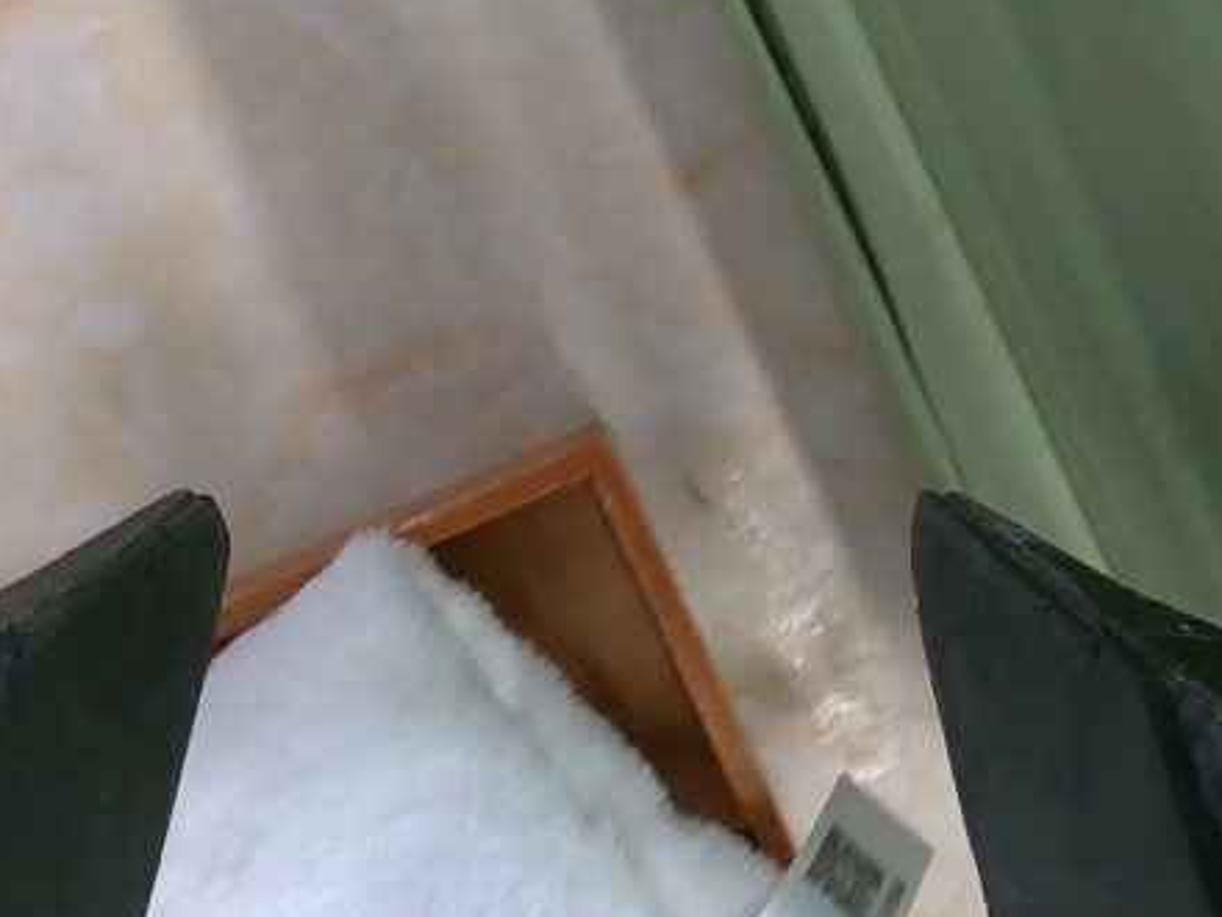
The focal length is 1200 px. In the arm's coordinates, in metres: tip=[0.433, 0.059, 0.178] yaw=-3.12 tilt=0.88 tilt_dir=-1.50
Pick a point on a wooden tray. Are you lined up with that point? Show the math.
Wooden tray: at (540, 534)
Spot straight below the gripper: (589, 466)
Offset right in the image ≈ -0.013 m
Offset up in the image ≈ -0.021 m
Image right, in the arm's axes = (cos(yaw), sin(yaw)) = (cos(-3.12), sin(-3.12)) = (-1.000, -0.022)
Image up, in the arm's axes = (-sin(yaw), cos(yaw)) = (0.022, -1.000)
Move = offset right · image right + offset up · image up = -0.013 · (-1.000, -0.022) + (-0.021) · (0.022, -1.000) = (0.013, 0.021) m
Target = tip + move = (0.433, 0.059) + (0.013, 0.021) = (0.446, 0.080) m
Length of the move = √(0.013² + 0.021²) = 0.025 m
Lined up (within 0.02 m)? 0.025 ≥ 0.02, so no
